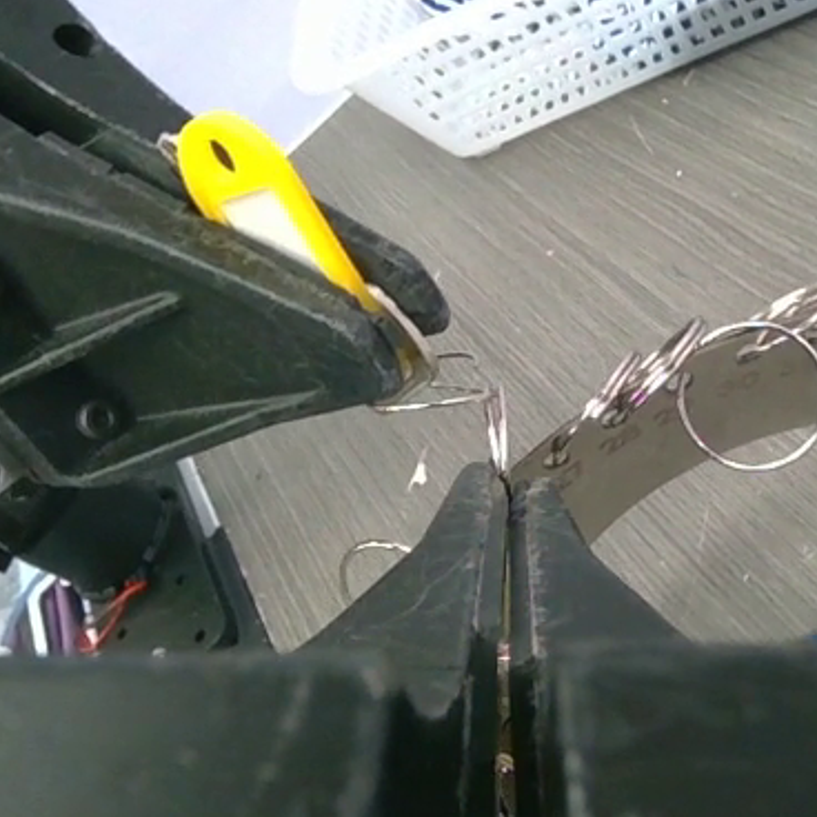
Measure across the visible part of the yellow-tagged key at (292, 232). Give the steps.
Real size ~ 3.5 cm
Edge pixels: (185, 125), (372, 312)
Size in pixels = sqrt((372 - 185)**2 + (312 - 125)**2) = 264 px
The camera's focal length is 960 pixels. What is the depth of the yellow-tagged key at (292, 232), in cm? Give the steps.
Depth = focal length * real size / size in pixels = 960 * 3.5 / 264 = 12.7 cm
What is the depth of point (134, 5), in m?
0.632
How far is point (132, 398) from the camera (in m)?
0.173
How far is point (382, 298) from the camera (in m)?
0.136
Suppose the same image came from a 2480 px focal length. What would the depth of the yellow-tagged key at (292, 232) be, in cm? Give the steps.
Depth = focal length * real size / size in pixels = 2480 * 3.5 / 264 = 32.9 cm
